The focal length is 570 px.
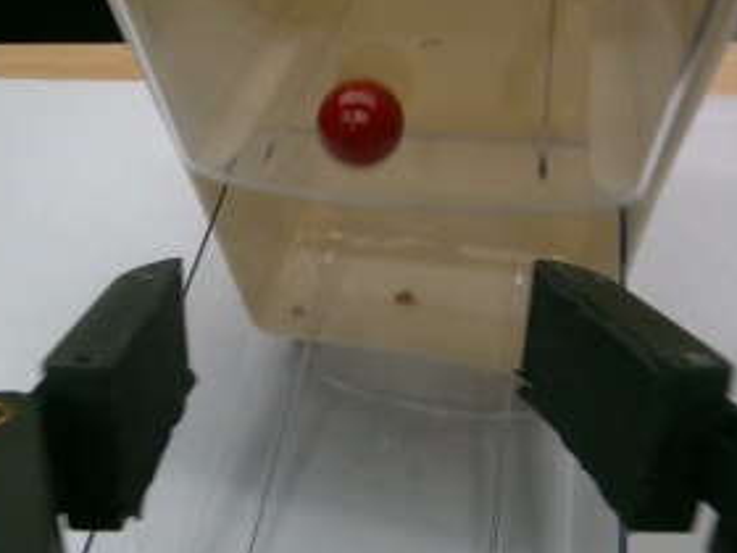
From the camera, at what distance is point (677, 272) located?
25.4cm

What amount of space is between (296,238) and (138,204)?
0.123 meters

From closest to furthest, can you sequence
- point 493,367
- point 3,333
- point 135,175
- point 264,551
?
point 264,551 < point 493,367 < point 3,333 < point 135,175

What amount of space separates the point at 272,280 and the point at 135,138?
192 mm

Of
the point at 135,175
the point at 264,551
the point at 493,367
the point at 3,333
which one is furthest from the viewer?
the point at 135,175

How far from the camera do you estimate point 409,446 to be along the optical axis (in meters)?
0.215

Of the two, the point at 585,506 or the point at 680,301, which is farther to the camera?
the point at 680,301

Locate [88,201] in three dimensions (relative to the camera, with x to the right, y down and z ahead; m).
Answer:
(-0.167, -0.045, 0.324)

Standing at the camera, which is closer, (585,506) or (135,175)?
(585,506)

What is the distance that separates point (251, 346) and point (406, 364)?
68 millimetres

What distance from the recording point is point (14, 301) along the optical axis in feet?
0.916

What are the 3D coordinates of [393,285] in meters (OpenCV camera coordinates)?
(0.010, 0.004, 0.241)

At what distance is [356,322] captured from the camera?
0.756ft

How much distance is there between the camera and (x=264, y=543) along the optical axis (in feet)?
0.646

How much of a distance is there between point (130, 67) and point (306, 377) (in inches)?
13.51

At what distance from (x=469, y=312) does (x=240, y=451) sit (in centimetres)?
10.5

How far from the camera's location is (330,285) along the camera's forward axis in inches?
9.53

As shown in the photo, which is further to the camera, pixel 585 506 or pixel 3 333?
pixel 3 333

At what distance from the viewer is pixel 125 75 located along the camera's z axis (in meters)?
0.437

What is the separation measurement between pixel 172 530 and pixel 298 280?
108 mm

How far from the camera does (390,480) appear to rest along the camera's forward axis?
20.8cm

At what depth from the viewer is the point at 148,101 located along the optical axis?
1.273 feet

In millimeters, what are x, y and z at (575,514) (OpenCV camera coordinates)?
(67, 78, 196)
